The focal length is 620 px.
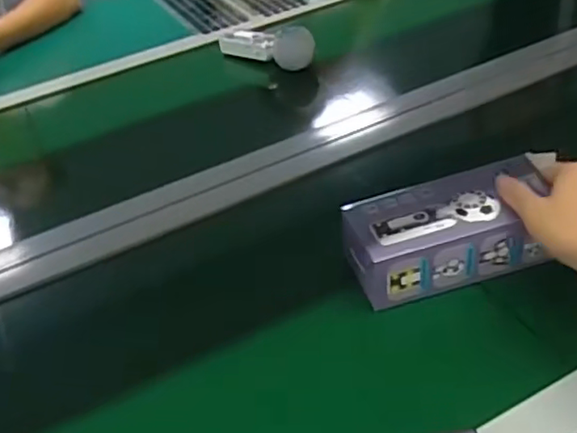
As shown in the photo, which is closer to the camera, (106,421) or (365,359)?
(106,421)

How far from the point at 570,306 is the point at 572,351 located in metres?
0.039

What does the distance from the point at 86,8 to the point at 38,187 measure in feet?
1.773

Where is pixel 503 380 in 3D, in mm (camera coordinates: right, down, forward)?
(179, 137, 517)

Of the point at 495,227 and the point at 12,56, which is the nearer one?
the point at 495,227

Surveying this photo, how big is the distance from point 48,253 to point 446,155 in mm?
1158

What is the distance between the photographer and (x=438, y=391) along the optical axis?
52.8 cm

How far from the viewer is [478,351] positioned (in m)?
0.537

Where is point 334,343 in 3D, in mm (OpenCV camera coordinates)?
(41, 113, 550)

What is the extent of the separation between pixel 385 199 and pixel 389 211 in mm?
17

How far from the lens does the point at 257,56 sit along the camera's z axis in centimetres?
94.2

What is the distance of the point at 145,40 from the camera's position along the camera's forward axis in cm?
117.9

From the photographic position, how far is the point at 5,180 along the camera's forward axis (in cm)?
148.3

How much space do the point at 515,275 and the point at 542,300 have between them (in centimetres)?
3.1

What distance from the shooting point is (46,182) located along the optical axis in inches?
62.50

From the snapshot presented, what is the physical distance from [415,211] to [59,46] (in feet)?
2.900

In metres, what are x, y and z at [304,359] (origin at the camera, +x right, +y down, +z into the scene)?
(0.014, 0.125, 0.536)

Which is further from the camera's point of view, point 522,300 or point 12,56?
point 12,56

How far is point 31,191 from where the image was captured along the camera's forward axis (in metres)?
1.543

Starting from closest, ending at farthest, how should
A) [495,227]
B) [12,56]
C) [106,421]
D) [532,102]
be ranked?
[106,421] → [495,227] → [12,56] → [532,102]

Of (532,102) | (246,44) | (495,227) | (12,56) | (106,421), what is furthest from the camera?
(532,102)

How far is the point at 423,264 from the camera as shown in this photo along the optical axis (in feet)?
1.751

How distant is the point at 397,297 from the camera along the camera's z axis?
54.5 centimetres
